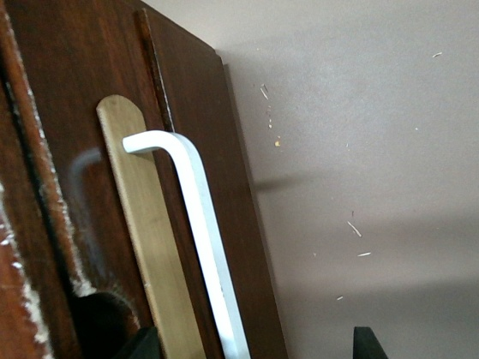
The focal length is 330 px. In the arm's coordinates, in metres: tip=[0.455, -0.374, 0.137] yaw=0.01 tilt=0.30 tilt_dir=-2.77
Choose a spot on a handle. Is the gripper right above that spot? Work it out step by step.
Handle: pixel (201, 232)
Going straight down, the gripper lands at: (310, 247)
Error right in the picture ≈ -0.021 m
Error up in the picture ≈ 0.054 m
Picture right, in the arm's axes = (cos(yaw), sin(yaw)) = (cos(0.01), sin(0.01)) = (1.000, 0.010)
Picture up, in the arm's axes = (-sin(yaw), cos(yaw)) = (-0.010, 1.000)
Move = error right × picture right + error up × picture up = -0.021 × (1.000, 0.010) + 0.054 × (-0.010, 1.000) = (-0.022, 0.054) m
Goal = tip + move = (0.455, -0.374) + (-0.022, 0.054) = (0.433, -0.320) m
Length of the move = √((-0.022)² + 0.054²) = 0.058 m
Lined up (within 0.02 m)? 0.058 ≥ 0.02, so no
